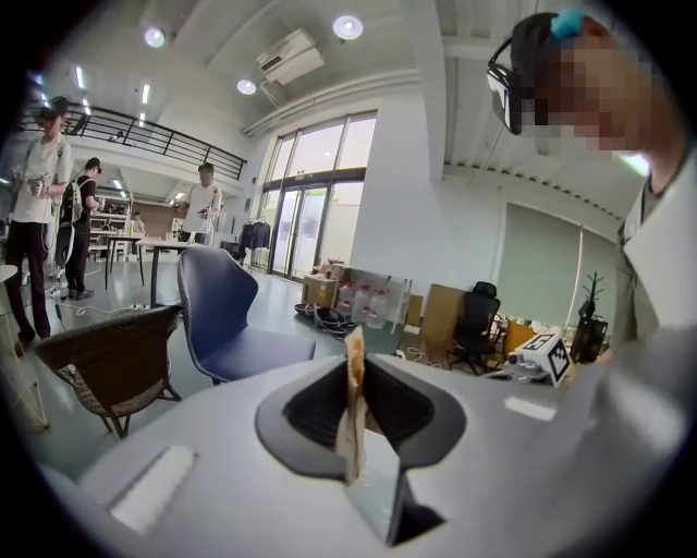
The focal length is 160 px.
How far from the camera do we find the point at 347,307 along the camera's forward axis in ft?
7.809

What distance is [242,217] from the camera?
4303 millimetres

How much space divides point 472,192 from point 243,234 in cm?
513.4

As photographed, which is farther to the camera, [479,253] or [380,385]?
[479,253]

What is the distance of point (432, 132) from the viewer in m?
1.290

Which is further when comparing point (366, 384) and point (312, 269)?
point (312, 269)

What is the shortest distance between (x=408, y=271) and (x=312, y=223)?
2404 mm

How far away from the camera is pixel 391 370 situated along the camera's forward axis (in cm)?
7.7

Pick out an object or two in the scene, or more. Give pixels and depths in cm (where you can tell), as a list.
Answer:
- thin tan toothbrush [352, 428]
- brown woven chair [109, 354]
- blue chair [223, 315]: 57.0 cm

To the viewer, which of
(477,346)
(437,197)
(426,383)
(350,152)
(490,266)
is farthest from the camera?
(350,152)

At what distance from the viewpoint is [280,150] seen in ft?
13.490

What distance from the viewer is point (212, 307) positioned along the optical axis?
50.3 cm

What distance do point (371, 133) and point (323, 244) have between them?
8.927 ft

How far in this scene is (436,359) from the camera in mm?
1776

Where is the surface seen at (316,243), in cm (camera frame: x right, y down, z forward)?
(-76.7, -72.0, 349.0)

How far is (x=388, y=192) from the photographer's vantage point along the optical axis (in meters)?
2.586

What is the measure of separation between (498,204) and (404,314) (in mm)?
2266

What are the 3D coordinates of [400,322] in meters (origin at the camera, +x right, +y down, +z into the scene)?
(0.733, 0.687, 2.371)
